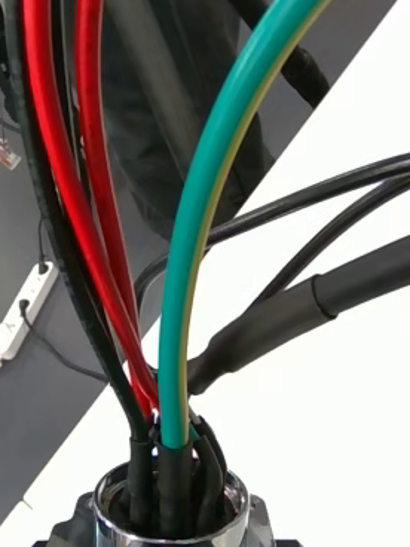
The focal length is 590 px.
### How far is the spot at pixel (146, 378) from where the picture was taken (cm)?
9.1 cm

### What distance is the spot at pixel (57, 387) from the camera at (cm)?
136.4 cm

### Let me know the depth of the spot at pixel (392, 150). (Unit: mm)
489 mm

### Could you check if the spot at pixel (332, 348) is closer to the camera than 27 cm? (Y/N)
N

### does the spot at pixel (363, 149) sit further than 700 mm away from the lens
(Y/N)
N

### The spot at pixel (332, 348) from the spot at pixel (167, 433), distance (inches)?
12.3 in

